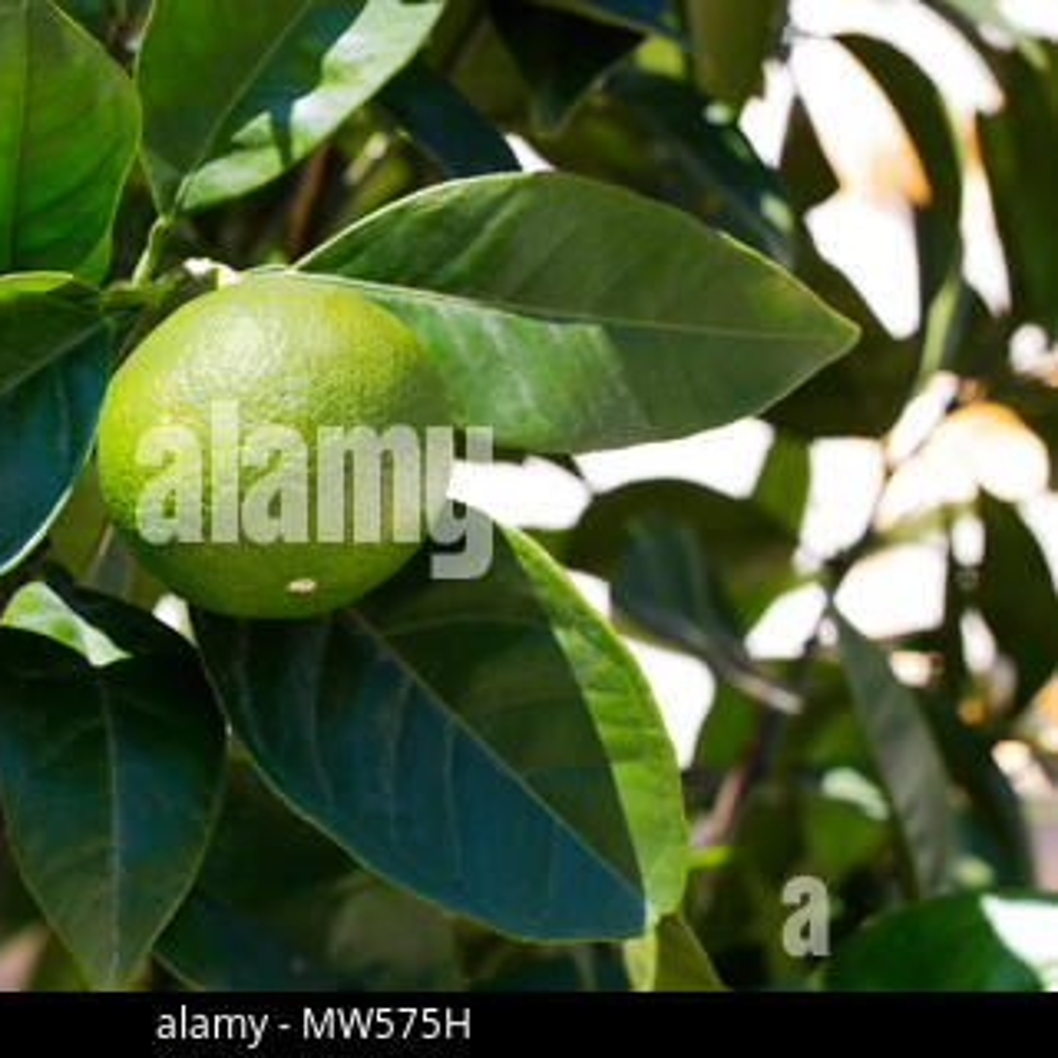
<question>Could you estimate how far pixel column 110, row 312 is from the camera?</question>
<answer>about 0.442 meters</answer>
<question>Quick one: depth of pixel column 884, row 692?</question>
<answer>about 0.579 meters</answer>
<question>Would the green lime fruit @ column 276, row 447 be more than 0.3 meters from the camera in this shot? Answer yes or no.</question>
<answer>yes</answer>
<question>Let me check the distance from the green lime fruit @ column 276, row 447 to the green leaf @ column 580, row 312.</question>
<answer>about 0.068 meters</answer>
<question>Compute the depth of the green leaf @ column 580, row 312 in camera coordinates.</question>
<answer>about 0.439 meters</answer>
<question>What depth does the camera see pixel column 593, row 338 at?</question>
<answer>about 0.439 meters</answer>
